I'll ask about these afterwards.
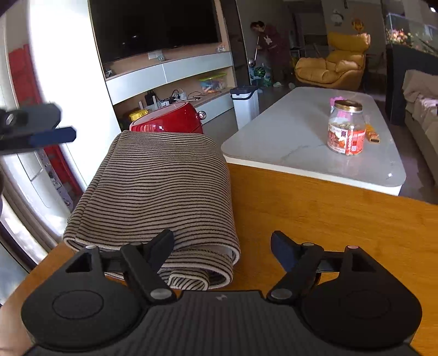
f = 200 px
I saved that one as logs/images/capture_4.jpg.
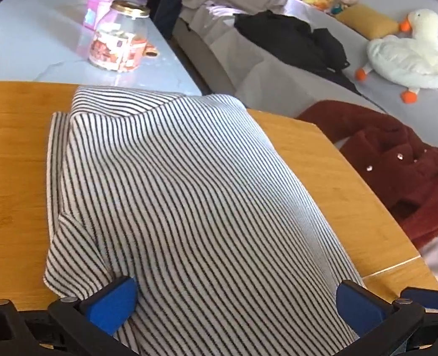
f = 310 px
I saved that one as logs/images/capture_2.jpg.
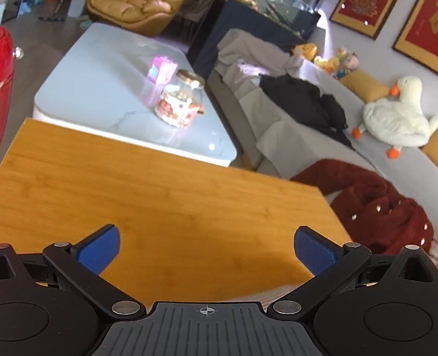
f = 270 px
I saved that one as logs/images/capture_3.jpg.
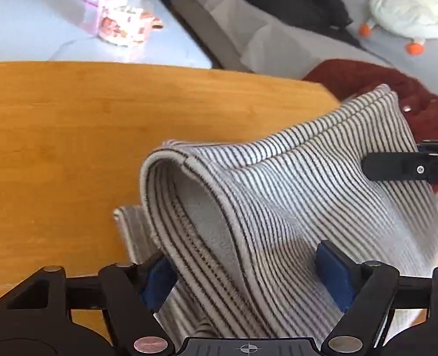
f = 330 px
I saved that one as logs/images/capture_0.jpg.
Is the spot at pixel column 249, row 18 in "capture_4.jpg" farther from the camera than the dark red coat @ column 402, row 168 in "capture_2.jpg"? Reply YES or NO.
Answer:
YES.
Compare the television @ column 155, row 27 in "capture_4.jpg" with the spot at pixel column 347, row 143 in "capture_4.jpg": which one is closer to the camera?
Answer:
The spot at pixel column 347, row 143 in "capture_4.jpg".
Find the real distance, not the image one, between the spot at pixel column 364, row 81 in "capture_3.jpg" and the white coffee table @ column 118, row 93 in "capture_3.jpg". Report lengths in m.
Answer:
Roughly 1.730 m.
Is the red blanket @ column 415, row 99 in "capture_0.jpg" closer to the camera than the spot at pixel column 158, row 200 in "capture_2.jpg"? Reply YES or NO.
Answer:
NO.
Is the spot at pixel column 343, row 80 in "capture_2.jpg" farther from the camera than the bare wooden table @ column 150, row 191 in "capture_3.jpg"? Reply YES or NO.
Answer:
YES.
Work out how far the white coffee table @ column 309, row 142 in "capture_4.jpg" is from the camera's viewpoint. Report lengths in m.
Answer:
Roughly 0.602 m.
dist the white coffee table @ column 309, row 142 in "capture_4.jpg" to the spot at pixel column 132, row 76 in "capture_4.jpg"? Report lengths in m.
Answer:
Roughly 1.421 m.
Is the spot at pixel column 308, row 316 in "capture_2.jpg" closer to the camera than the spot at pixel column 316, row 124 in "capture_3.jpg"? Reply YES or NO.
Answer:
YES.
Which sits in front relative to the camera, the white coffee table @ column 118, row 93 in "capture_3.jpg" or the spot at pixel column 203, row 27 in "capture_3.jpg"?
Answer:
The white coffee table @ column 118, row 93 in "capture_3.jpg".
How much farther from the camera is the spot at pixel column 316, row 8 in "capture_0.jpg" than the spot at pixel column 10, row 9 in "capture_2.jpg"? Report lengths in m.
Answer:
0.526 m.
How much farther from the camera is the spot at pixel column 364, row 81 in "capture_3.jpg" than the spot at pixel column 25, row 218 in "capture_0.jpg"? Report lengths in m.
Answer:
1.526 m.
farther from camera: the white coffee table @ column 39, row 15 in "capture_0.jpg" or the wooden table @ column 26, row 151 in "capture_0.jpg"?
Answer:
The white coffee table.
